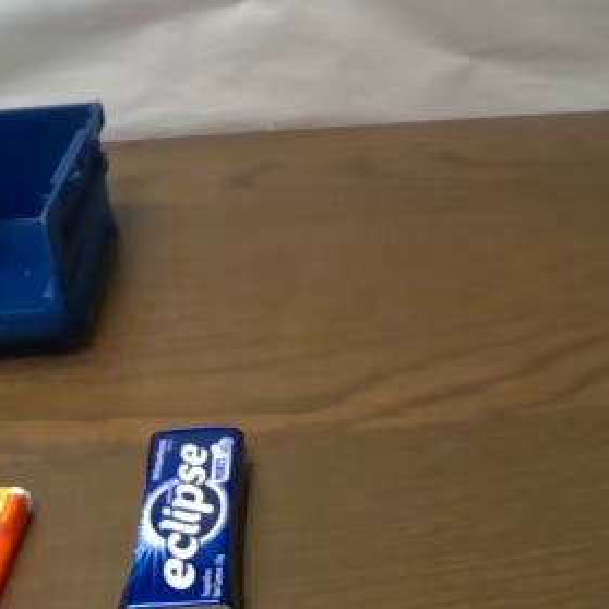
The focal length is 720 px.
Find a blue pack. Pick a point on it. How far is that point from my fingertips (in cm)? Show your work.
Where the fingertips would meet: pixel (327, 445), depth ≈ 9.9 cm
Blue pack: pixel (186, 568), depth ≈ 24.7 cm
Ahead = object depth - fingertip depth = 24.7 - 9.9 = 14.8 cm
Right of the fingertips ≈ -4.8 cm
Down from the fingertips ≈ 8.8 cm
Distance = √(ahead² + right² + down²) = √(14.8² + (-4.8)² + 8.8²) = 17.9 cm
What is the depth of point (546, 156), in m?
0.56
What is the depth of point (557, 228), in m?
0.47
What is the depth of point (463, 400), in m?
0.34
